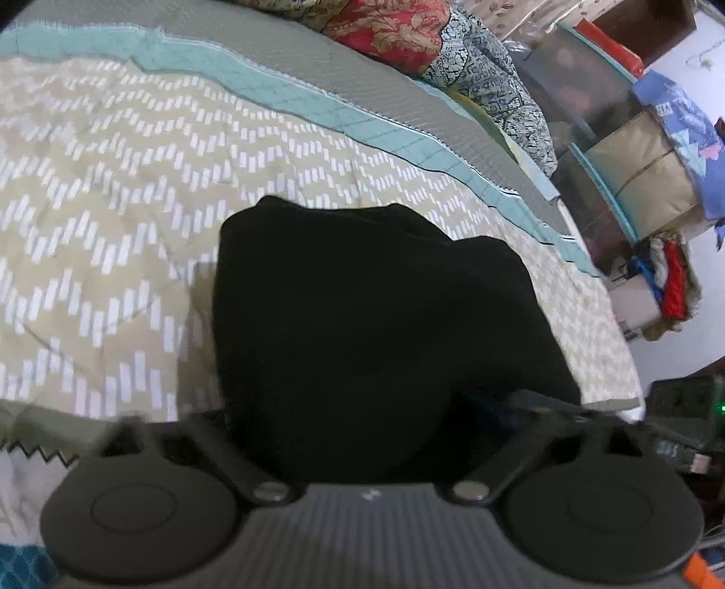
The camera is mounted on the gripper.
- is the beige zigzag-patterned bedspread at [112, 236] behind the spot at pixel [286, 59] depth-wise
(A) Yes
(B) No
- B
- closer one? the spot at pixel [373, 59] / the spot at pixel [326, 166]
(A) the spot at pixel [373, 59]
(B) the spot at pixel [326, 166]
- B
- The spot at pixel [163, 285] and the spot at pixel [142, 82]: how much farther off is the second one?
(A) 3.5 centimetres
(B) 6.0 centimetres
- A
